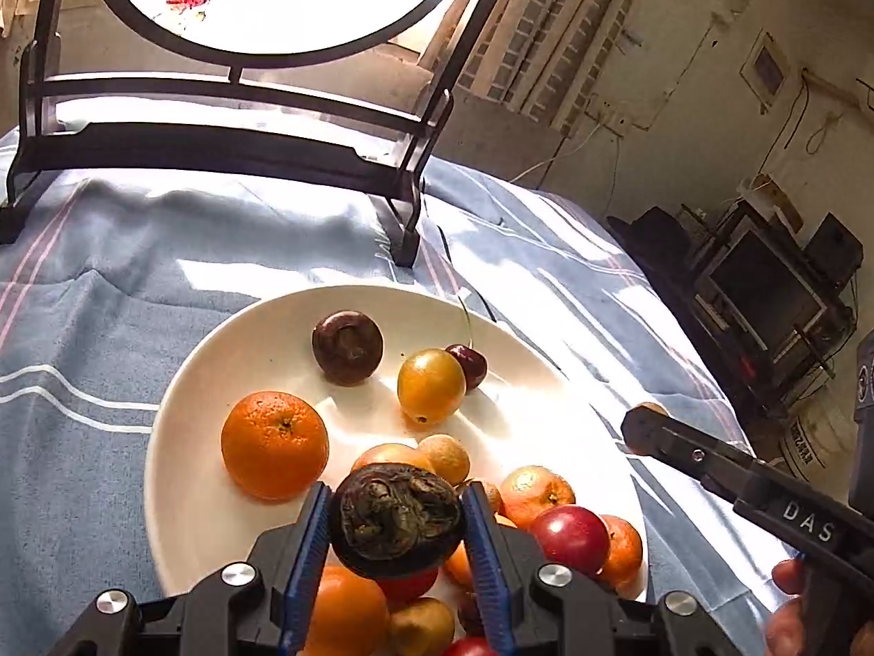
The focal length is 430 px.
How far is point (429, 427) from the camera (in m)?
0.24
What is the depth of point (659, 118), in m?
0.96
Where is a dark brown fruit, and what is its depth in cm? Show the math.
Pixel: (347, 342)
Endpoints: (332, 314), (365, 379)
Apparent size = sqrt((365 - 332)**2 + (379 - 314)**2) = 73 px
Real size ~ 3.8 cm
Distance = focal length * real size / apparent size = 430 * 3.8 / 73 = 22.4 cm
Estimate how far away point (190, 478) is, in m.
0.15
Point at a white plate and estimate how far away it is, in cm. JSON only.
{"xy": [525, 414], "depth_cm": 26.5}
